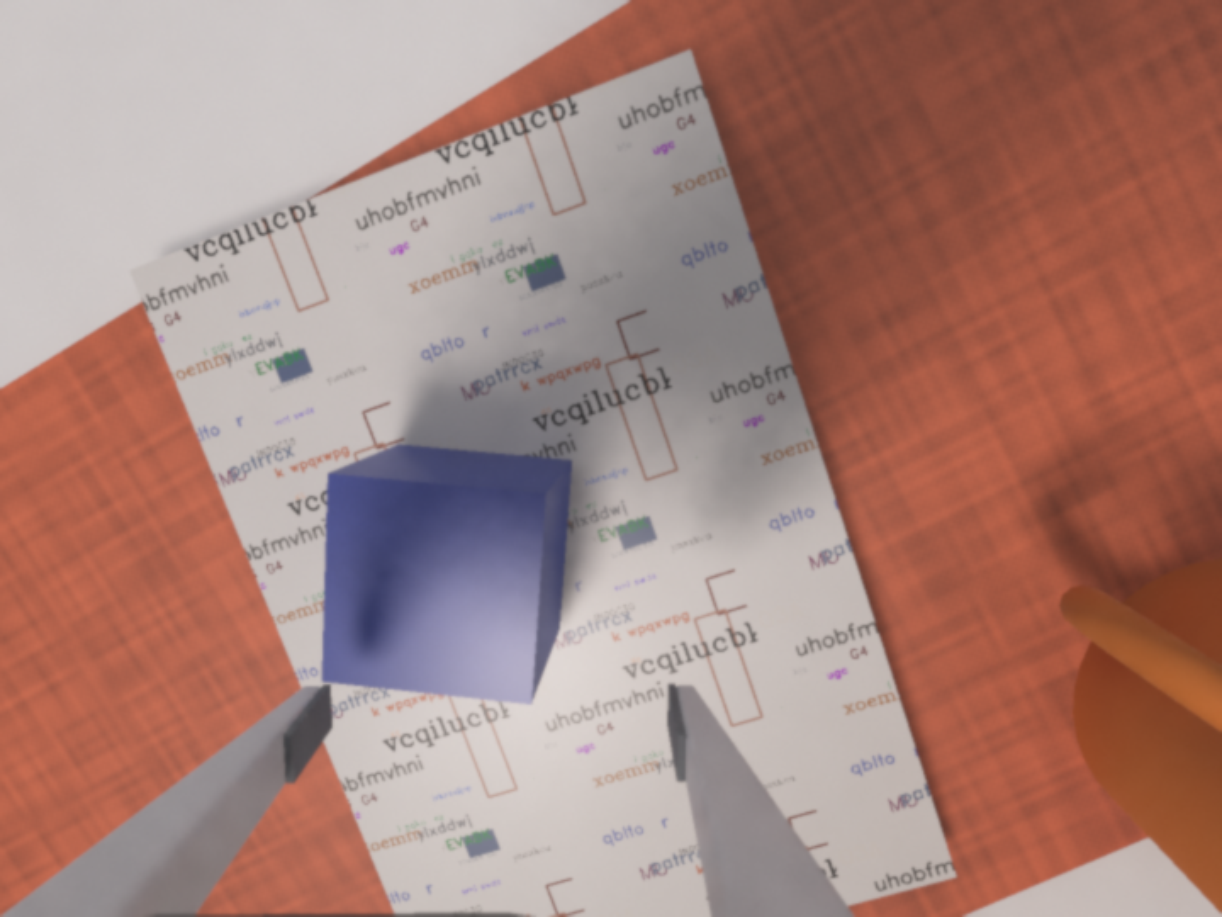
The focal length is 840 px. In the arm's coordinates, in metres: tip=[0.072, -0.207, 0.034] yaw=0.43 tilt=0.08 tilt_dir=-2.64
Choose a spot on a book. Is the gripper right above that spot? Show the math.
Book: at (678, 505)
Spot straight below the gripper: (514, 674)
Offset right in the image ≈ 0.034 m
Offset up in the image ≈ 0.027 m
Image right, in the arm's axes = (cos(yaw), sin(yaw)) = (cos(0.43), sin(0.43)) = (0.909, 0.417)
Image up, in the arm's axes = (-sin(yaw), cos(yaw)) = (-0.417, 0.909)
Move = offset right * image right + offset up * image up = 0.034 * (0.909, 0.417) + 0.027 * (-0.417, 0.909) = (0.020, 0.039) m
Goal = tip + move = (0.072, -0.207) + (0.020, 0.039) = (0.092, -0.168) m
Length of the move = sqrt(0.020^2 + 0.039^2) = 0.044 m
Lined up (within 0.02 m)? 0.044 >= 0.02, so no
